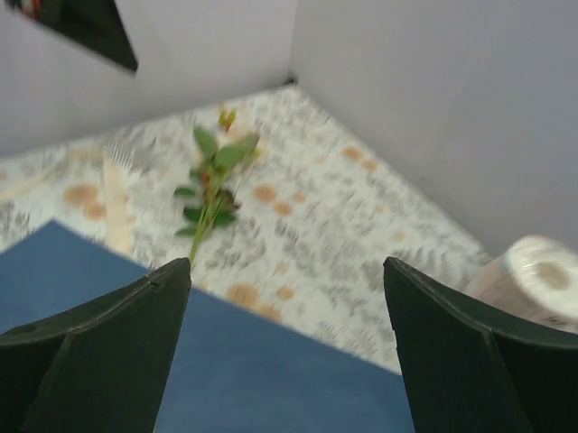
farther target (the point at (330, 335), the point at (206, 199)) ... point at (206, 199)
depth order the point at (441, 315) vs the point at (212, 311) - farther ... point at (212, 311)
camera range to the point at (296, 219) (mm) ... 536
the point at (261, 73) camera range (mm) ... 773
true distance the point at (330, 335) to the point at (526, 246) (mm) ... 257
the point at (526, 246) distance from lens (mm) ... 419
